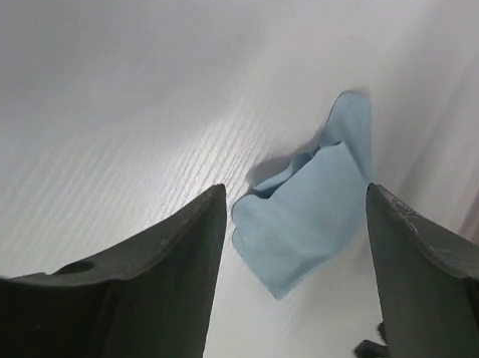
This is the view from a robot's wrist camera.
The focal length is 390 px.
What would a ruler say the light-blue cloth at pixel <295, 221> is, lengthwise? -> 10.9 centimetres
